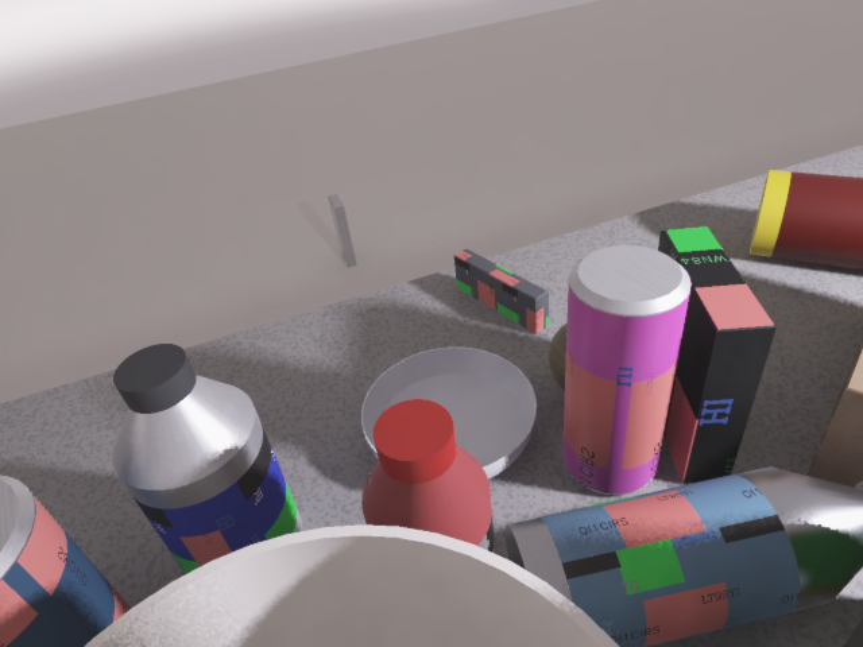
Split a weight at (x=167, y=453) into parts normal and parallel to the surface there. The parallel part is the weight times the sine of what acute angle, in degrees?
54°
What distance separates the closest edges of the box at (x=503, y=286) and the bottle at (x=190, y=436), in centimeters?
21 centimetres
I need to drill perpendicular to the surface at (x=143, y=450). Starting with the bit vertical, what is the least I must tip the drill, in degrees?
54°
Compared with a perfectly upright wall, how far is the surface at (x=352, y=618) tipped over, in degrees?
7°
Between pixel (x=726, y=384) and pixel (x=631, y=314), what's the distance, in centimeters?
7 centimetres
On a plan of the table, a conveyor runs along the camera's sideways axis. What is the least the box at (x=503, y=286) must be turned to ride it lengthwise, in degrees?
51°
